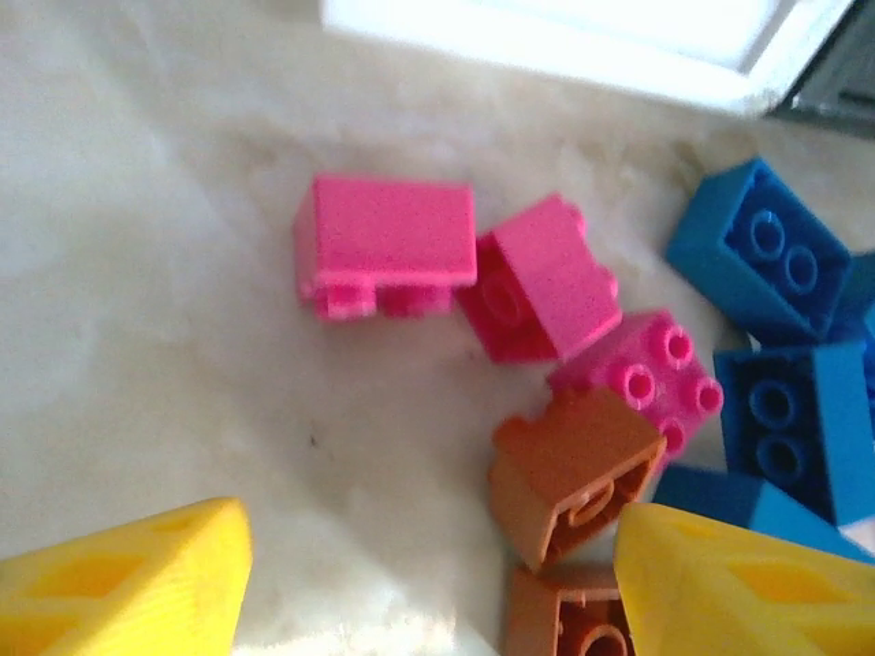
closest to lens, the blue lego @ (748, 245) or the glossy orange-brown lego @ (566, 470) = The glossy orange-brown lego.
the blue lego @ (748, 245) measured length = 5.4 cm.
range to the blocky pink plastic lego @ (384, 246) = 10.0 cm.
